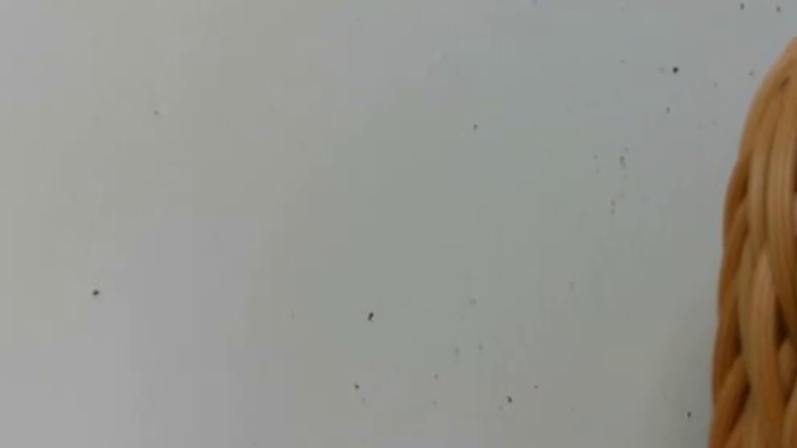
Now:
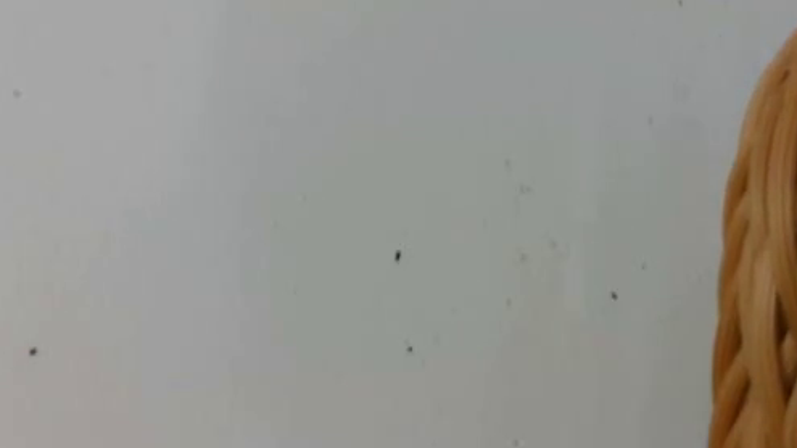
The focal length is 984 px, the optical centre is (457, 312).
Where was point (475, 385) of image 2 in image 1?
[393, 427]
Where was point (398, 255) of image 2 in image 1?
[371, 315]
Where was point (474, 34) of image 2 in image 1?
[473, 184]
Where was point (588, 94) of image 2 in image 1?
[535, 251]
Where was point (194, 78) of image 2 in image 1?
[279, 145]
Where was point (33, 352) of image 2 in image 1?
[95, 290]
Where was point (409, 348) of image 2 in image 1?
[356, 384]
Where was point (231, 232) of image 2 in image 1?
[264, 257]
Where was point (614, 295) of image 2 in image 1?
[510, 397]
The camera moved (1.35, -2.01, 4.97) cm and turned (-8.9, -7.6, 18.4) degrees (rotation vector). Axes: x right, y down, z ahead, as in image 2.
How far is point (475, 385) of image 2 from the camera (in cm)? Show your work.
In image 1: (393, 427)
Lens distortion: small
Corrected for the turn = (393, 427) rotated by (8.9, 7.6, -18.4) degrees = (537, 269)
Shift in y = 269 - 385 = -116 px
Pixels from centre = 269 - 312 = -43 px
Depth = (focal length * move down - pixels from centre * move ahead) / shift = (984 * (-2.01) - (-43) * 4.97) / (-116) = (-1977.84 - (-213.71)) / (-116) = -1764.13 / (-116) = 15.2 cm
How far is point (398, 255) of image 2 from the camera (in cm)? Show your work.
In image 1: (371, 315)
Lens distortion: small
Corrected for the turn = (371, 315) rotated by (8.9, 7.6, -18.4) degrees = (480, 170)
Shift in y = 170 - 255 = -85 px
Pixels from centre = 170 - 312 = -142 px
Depth = (focal length * move down - pixels from centre * move ahead) / shift = (984 * (-2.01) - (-142) * 4.97) / (-85) = (-1977.84 - (-705.74)) / (-85) = -1272.1 / (-85) = 15.0 cm
